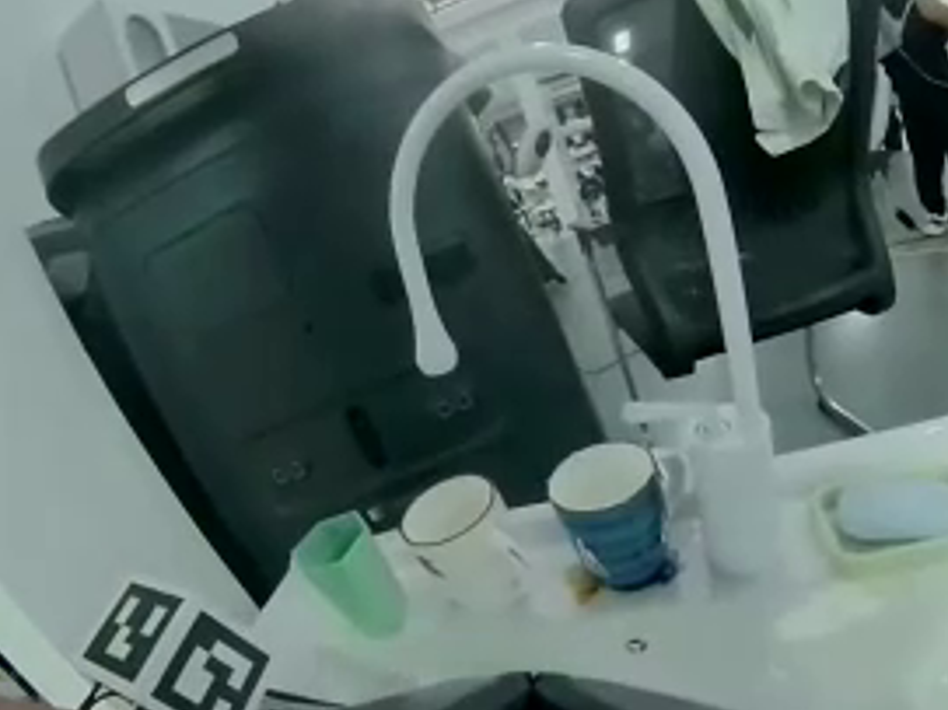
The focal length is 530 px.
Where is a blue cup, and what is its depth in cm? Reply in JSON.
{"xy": [606, 491], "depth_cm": 34.1}
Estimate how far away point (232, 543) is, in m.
0.68
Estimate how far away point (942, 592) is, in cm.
26.5
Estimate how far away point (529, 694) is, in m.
0.10
